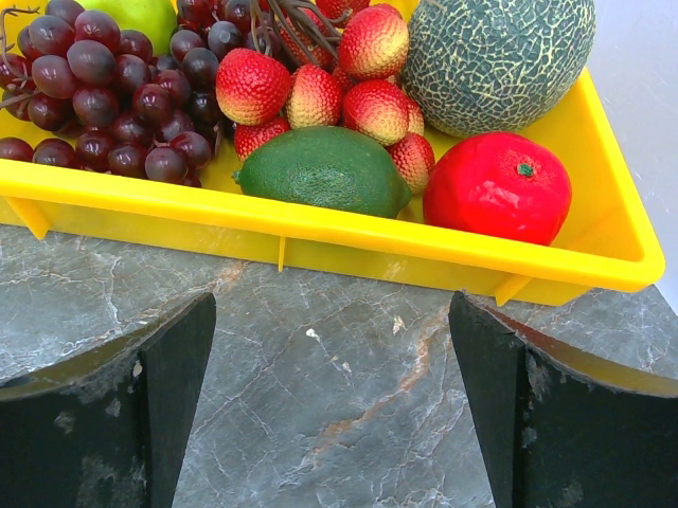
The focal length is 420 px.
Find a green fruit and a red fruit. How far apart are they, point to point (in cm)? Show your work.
Green fruit: at (325, 166), depth ~ 19.9 cm
Red fruit: at (252, 82), depth ~ 21.1 cm
Gap in the image plane ~ 5.9 cm
Depth gap = 21.1 - 19.9 = 1.2 cm
Straight-line distance = sqrt(gap in the image plane**2 + depth gap**2) = sqrt(5.9**2 + 1.2**2) = 6.0 cm
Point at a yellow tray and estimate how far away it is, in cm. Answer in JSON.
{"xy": [606, 248], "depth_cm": 22.2}
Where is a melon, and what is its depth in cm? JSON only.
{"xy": [491, 64], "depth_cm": 23.0}
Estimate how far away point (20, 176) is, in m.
0.169
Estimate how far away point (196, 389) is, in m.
0.131
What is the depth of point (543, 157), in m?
0.211
